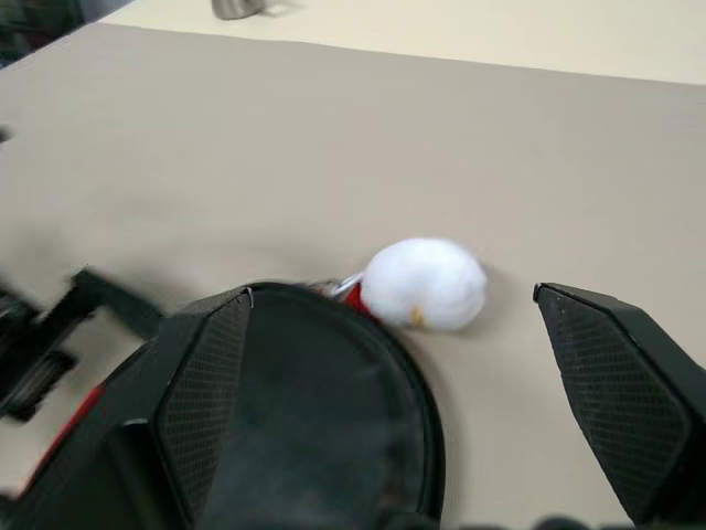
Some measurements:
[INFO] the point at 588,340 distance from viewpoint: 0.082 m
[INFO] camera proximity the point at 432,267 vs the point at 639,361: the point at 639,361
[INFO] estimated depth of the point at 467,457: 0.199 m
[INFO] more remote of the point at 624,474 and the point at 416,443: the point at 416,443
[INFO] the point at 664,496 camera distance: 0.063 m
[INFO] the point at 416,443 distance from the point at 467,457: 0.026 m
